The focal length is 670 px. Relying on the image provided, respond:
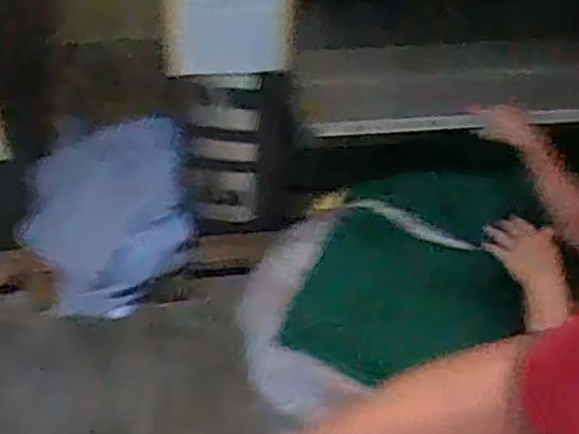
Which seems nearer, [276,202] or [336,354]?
[336,354]

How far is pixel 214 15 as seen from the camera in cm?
133.5

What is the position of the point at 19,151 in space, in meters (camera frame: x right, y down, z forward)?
(-0.642, -0.157, 1.571)

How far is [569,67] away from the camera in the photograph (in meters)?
1.747

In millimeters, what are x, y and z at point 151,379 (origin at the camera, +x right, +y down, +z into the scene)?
(-339, 398, 1635)

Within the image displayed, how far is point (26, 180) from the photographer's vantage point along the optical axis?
1605 mm

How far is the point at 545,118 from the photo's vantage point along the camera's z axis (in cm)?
148.5

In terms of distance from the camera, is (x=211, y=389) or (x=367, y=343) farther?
(x=211, y=389)

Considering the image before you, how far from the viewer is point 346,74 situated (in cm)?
166.0

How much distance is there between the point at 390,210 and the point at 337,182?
0.153 meters

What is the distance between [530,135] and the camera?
4.906 ft

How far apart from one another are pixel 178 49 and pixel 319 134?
34.8cm

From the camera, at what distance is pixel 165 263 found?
1.753 m

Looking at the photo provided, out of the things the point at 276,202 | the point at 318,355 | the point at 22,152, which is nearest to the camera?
the point at 318,355

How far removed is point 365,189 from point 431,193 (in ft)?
0.536

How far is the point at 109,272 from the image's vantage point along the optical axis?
5.682 feet

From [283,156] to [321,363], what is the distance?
530mm

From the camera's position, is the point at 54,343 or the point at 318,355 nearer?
the point at 318,355

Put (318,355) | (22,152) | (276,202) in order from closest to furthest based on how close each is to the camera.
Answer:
(318,355)
(22,152)
(276,202)

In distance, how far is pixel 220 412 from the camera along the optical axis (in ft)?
5.331

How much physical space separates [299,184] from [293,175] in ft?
0.115

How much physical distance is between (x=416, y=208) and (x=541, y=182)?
0.985ft

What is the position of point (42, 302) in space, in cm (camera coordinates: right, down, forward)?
(-62.6, 21.8, 167.9)
